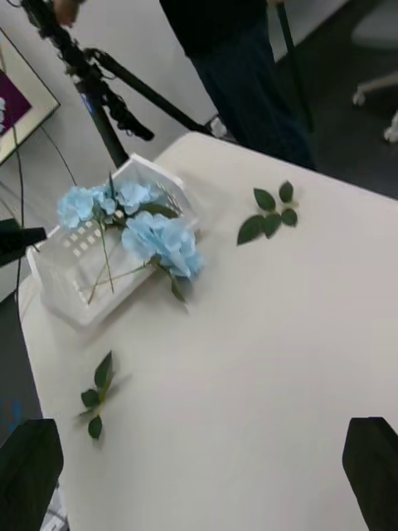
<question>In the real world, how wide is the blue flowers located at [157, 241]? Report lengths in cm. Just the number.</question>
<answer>8.8</answer>
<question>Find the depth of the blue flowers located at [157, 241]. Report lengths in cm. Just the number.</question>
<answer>60.0</answer>
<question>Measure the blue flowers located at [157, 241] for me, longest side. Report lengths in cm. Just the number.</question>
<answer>16.2</answer>
